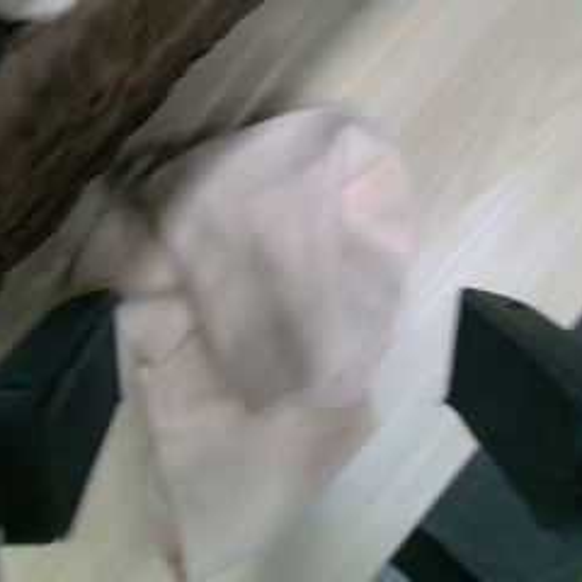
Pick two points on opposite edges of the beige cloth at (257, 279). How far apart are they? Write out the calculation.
Real span ≈ 13.3 cm
Endpoints: (209, 141), (328, 482)
Span in the image = √((328 - 209)² + (482 - 141)²) = 361 px
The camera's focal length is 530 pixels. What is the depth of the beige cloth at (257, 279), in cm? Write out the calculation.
Distance from the camera = focal length · real span / span in the image = 530 · 13.3 / 361 = 19.5 cm
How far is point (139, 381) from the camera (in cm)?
18.6
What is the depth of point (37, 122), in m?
0.071
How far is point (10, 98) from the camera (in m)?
0.067
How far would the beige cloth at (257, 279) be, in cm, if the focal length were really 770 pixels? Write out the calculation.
Distance from the camera = focal length · real span / span in the image = 770 · 13.3 / 361 = 28.4 cm
